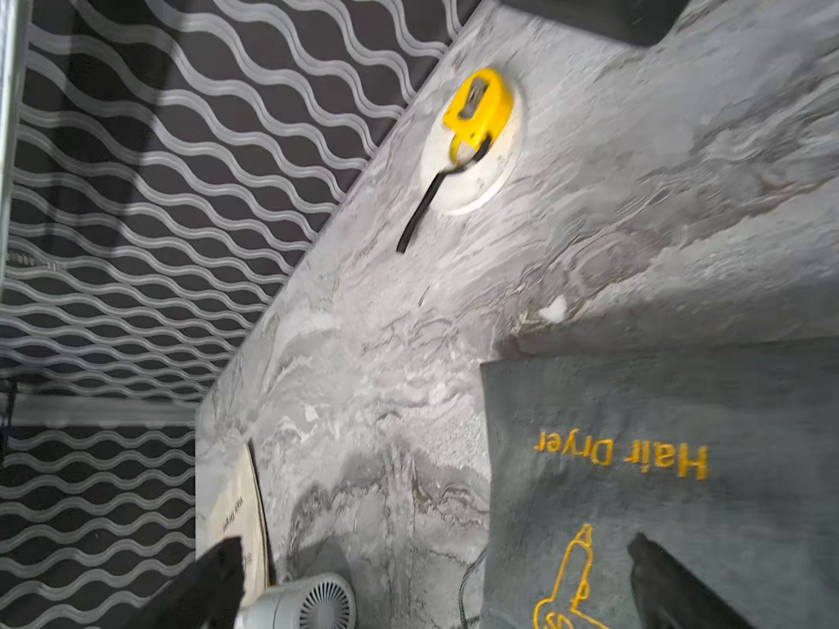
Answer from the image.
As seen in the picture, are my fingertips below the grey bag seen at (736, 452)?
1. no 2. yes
2
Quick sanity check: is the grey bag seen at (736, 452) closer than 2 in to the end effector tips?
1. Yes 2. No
2
